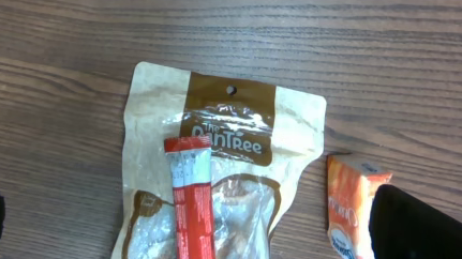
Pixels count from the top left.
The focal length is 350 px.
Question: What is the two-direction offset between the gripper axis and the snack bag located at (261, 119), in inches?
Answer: right 2.4 inches, down 2.8 inches

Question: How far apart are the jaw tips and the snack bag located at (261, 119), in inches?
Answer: 7.1 inches

